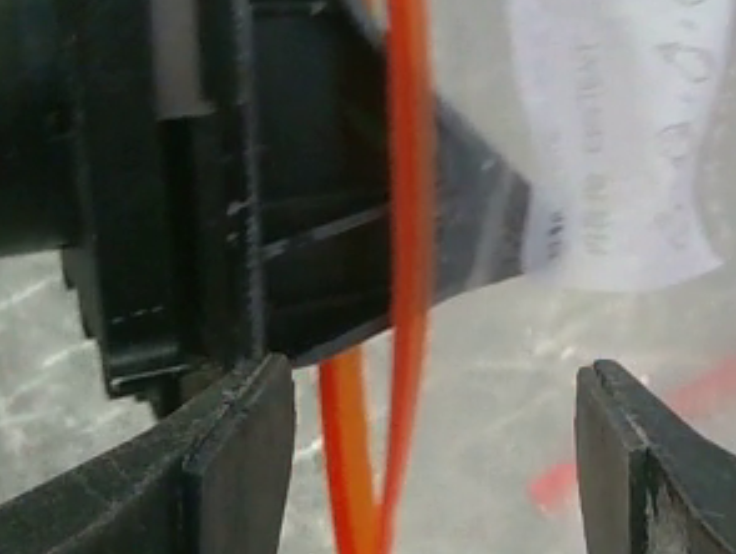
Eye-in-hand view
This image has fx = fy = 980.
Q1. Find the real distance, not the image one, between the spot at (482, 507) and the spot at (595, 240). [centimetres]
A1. around 19.0 cm

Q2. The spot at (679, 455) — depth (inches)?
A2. around 3.9 in

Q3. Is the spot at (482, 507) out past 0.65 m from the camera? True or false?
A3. false

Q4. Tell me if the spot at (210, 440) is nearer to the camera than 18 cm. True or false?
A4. true

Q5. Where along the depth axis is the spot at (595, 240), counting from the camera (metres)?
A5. around 0.214 m

